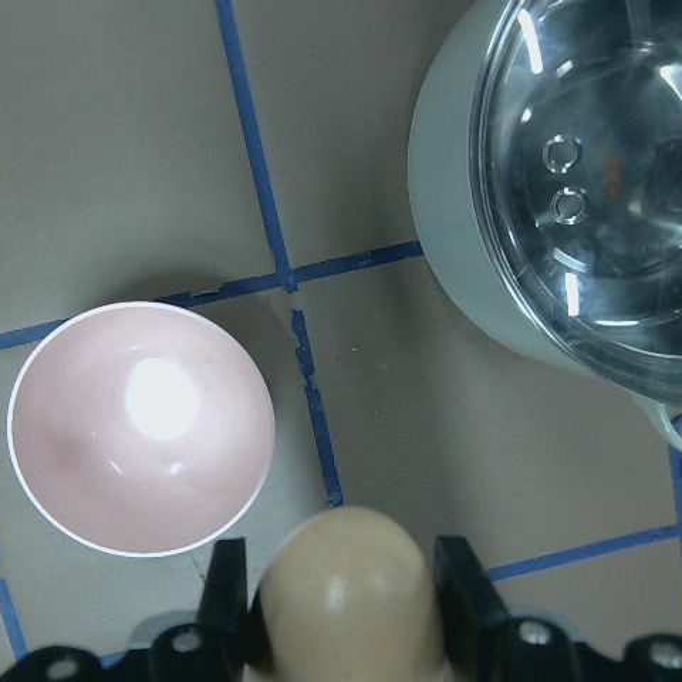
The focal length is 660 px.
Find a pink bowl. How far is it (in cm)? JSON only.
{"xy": [139, 418], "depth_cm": 42.7}
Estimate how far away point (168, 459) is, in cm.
43.0
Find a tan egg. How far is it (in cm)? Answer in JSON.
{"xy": [345, 588], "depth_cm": 13.8}
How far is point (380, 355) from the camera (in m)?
0.437
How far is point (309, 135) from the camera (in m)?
0.412
